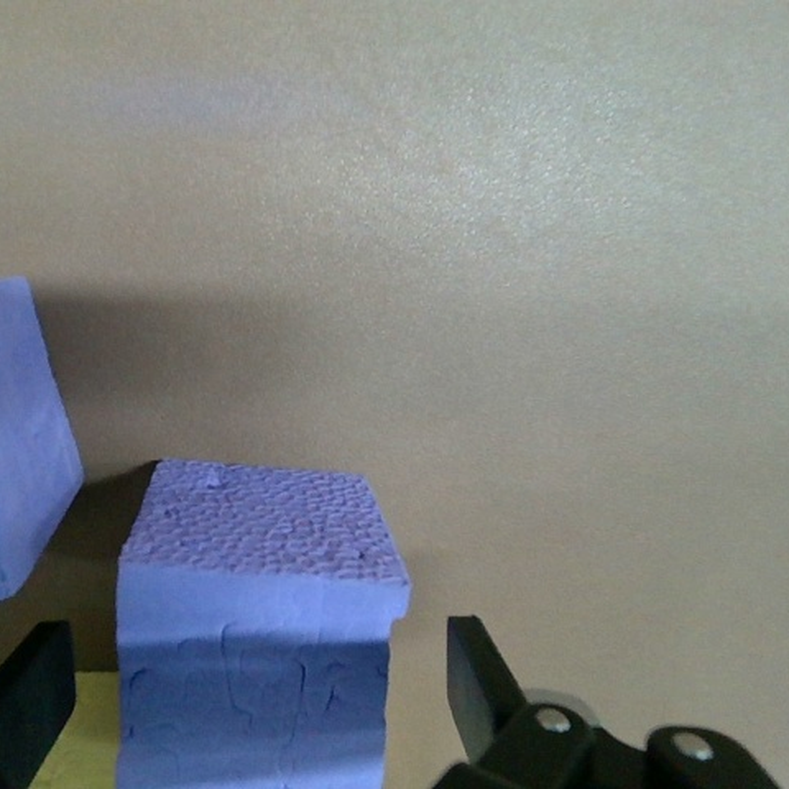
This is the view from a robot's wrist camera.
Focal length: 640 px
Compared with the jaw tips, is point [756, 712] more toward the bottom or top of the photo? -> Bottom.
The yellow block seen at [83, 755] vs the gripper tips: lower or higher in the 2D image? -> Lower.
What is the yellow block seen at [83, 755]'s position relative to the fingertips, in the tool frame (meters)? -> 0.045 m left, then 0.030 m down, then 0.008 m back.
